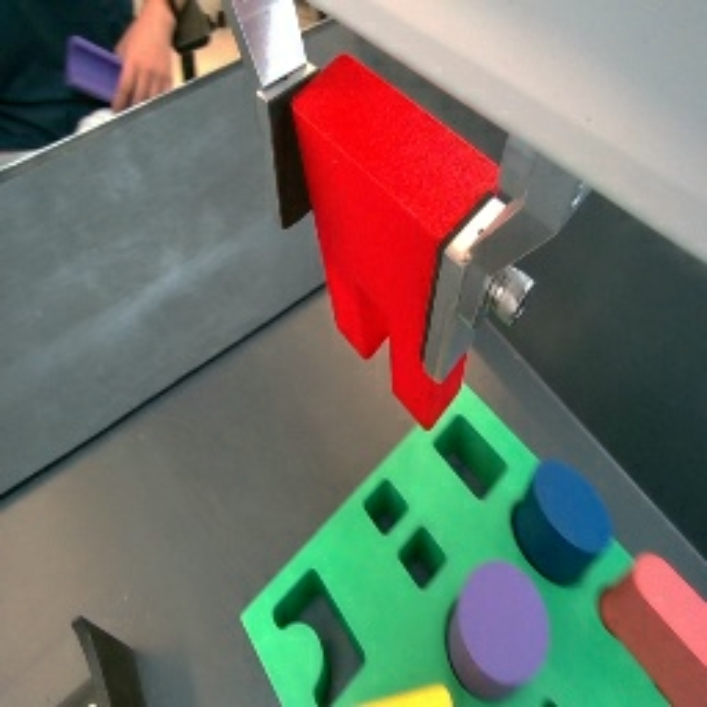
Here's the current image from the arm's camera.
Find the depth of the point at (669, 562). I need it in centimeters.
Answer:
34.6 centimeters
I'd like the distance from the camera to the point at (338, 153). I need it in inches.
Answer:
5.1 inches
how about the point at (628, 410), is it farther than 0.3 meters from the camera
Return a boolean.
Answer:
true
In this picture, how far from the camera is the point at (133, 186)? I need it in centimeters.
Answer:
44.8 centimeters
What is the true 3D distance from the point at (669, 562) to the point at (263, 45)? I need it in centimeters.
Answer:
41.0 centimeters
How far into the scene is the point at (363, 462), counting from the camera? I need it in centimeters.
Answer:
40.4 centimeters
